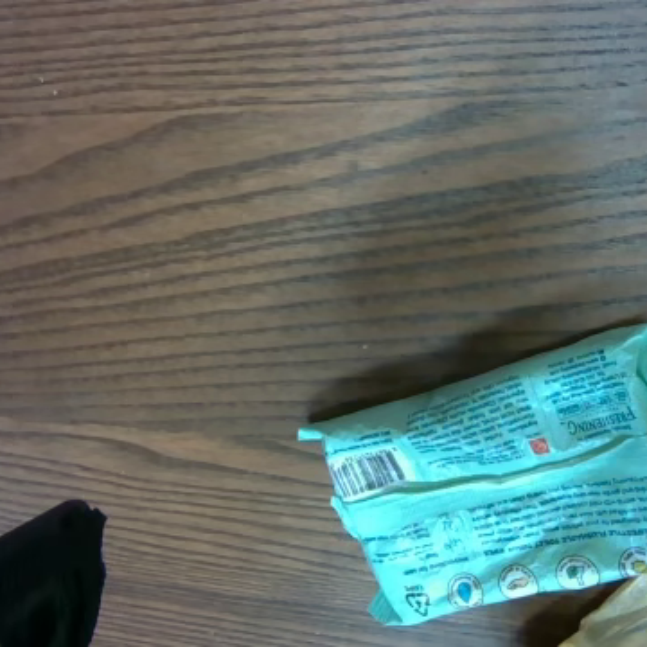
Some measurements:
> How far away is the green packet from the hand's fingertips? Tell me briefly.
About 9.7 cm.
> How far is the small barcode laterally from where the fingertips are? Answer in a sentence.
I'd say 1.5 cm left.
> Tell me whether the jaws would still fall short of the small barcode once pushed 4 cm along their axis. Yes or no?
Yes.
